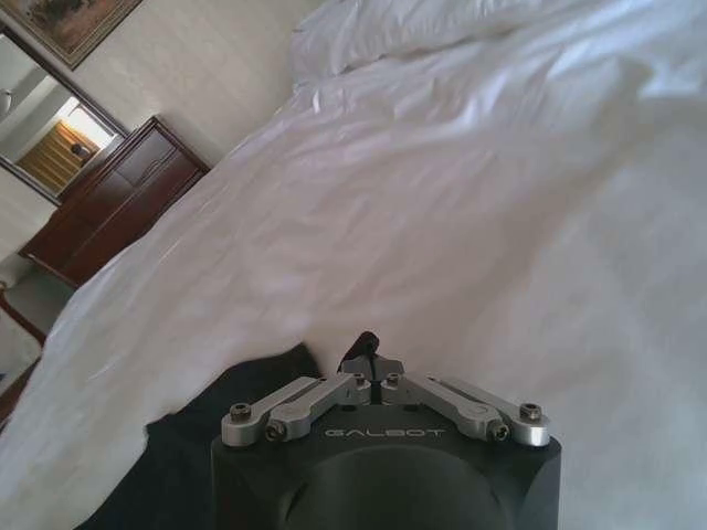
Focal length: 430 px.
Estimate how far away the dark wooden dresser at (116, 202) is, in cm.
257.8
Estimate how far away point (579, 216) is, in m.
0.24
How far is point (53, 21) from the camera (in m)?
2.52
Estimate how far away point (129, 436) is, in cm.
43.8
